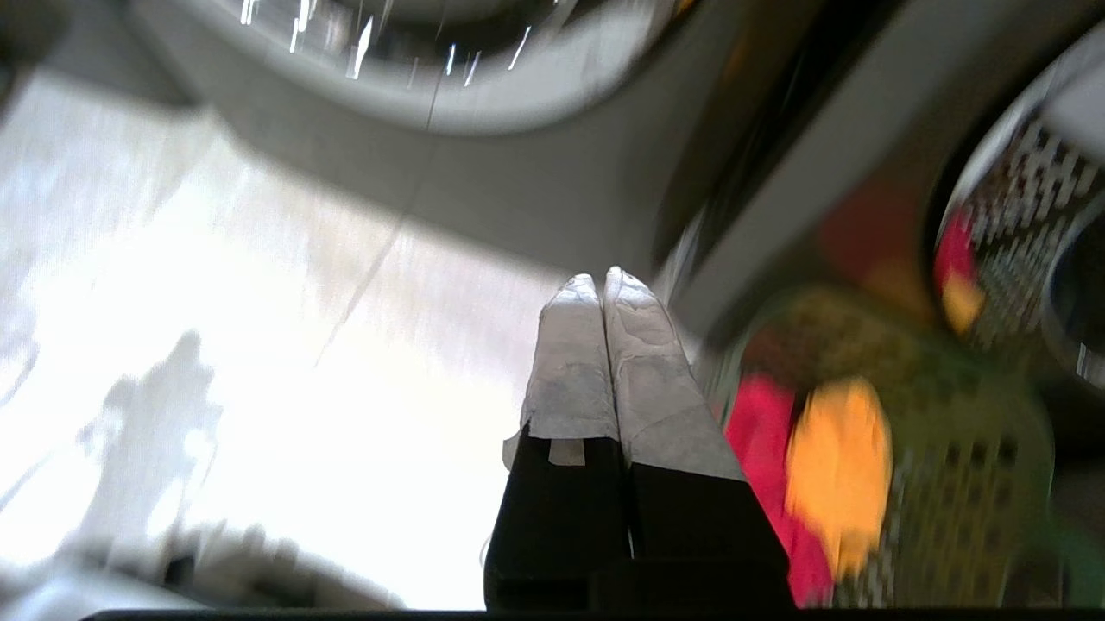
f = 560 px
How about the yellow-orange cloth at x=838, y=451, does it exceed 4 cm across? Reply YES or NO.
YES
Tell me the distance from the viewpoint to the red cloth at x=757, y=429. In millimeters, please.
624 mm
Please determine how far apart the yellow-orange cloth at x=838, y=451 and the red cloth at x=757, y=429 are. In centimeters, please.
8.5 cm
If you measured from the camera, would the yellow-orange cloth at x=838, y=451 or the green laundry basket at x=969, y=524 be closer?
the green laundry basket
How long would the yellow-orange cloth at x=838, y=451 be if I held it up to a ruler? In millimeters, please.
211 mm
